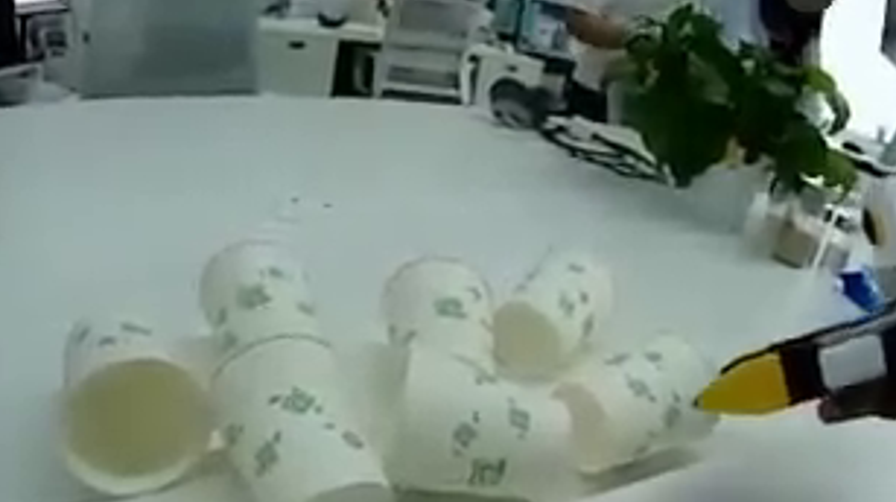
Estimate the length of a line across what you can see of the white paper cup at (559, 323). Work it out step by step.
Actual size ≈ 5.8 cm
Edge pixels: (520, 284), (582, 346)
Apparent size = √((582 - 520)² + (346 - 284)²) = 88 px
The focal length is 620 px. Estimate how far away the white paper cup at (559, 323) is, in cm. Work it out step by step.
Distance from the camera = focal length × actual size / apparent size = 620 × 5.8 / 88 = 40.9 cm
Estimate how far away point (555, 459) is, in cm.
28.7
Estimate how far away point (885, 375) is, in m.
0.252
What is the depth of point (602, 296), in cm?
43.2
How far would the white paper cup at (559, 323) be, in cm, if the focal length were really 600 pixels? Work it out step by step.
Distance from the camera = focal length × actual size / apparent size = 600 × 5.8 / 88 = 39.5 cm
